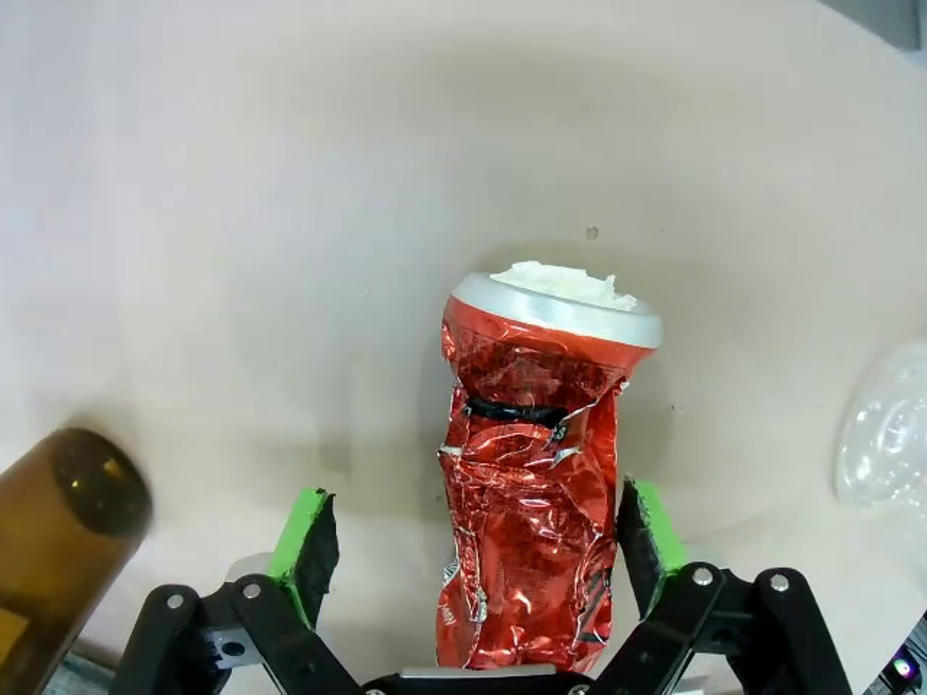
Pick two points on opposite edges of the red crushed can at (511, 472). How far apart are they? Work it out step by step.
Physical size ≈ 4.4 cm
Edge pixels: (441, 470), (616, 476)
Apparent size = √((616 − 441)² + (476 − 470)²) = 175 px
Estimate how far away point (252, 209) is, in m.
0.135
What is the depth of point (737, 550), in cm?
18.1
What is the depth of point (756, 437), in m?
0.164
